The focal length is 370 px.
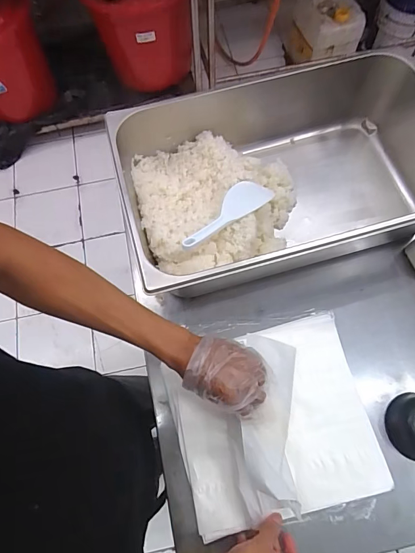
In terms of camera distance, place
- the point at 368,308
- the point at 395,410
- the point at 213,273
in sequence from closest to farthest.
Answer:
the point at 213,273 < the point at 395,410 < the point at 368,308

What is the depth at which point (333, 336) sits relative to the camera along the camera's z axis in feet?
1.926

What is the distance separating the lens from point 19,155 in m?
1.758

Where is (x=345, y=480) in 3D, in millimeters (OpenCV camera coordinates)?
(193, 286, 520)

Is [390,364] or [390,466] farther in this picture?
[390,364]

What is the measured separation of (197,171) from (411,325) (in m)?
0.447

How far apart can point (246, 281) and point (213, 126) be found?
0.937 feet

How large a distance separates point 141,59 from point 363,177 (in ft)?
4.411

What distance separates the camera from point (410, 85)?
635mm

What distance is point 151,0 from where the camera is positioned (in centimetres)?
134.7

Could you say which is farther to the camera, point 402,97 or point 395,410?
point 402,97

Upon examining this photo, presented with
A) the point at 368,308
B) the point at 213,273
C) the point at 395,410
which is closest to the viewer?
the point at 213,273

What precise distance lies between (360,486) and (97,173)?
5.434 feet

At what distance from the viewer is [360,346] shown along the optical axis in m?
0.595

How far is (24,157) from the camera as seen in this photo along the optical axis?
177.3cm

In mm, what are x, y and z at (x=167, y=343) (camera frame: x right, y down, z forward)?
(-52, 86, 477)

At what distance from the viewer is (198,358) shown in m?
0.476

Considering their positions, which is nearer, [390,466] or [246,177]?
[390,466]

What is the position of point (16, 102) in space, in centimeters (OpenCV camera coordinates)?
(-83.4, -76.3, 160.6)

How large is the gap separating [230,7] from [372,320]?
2.335m

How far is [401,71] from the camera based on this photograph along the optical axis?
2.028 ft

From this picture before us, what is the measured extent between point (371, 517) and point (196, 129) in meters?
0.654

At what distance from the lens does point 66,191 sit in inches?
68.14
